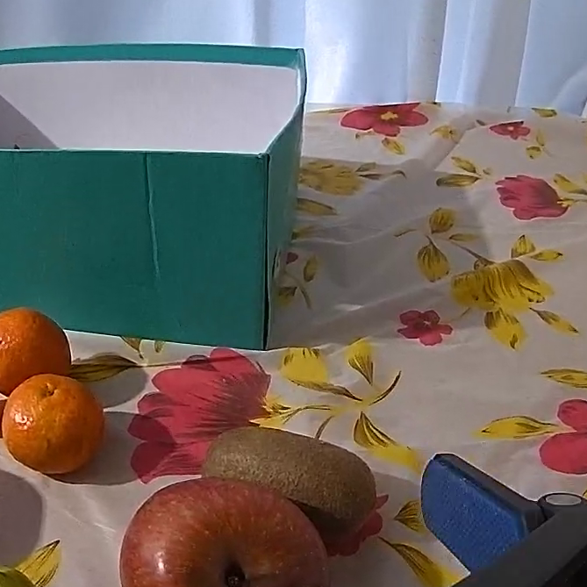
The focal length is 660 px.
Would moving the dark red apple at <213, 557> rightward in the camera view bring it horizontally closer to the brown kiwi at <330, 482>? yes
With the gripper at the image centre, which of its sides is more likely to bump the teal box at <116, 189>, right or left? left
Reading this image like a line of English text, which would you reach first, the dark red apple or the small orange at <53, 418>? the small orange
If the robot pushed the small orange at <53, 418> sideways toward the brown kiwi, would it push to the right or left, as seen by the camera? right
